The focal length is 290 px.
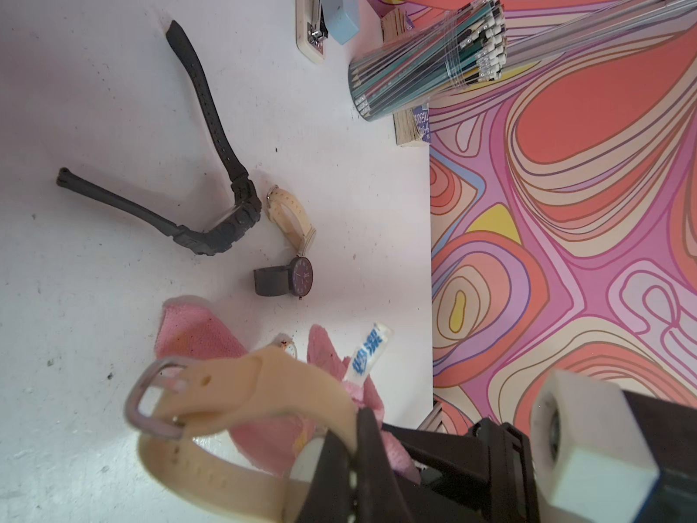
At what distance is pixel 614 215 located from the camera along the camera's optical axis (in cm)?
53.3

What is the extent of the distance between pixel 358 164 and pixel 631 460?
402 mm

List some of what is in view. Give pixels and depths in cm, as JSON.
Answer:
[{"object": "cream watch", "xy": [245, 380], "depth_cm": 7.7}]

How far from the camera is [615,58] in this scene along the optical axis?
1.766 ft

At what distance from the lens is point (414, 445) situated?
15.4 cm

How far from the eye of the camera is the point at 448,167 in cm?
71.2

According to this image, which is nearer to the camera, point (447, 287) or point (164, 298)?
point (164, 298)

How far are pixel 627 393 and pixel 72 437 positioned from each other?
27.4 centimetres

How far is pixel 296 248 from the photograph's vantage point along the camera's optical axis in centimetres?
32.3

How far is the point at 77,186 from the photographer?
6.72 inches

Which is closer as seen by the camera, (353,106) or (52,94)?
(52,94)

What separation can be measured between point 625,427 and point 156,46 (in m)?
0.322

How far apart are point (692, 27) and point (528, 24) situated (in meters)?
0.248

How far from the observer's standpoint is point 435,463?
0.149m

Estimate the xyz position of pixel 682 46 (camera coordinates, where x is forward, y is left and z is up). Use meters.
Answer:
(0.489, -0.566, 0.342)

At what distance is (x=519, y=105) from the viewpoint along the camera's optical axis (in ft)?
2.052

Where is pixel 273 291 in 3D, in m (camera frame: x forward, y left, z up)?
(0.280, 0.072, -0.026)

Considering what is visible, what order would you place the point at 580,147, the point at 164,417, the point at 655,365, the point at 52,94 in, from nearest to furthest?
the point at 164,417 → the point at 52,94 → the point at 655,365 → the point at 580,147
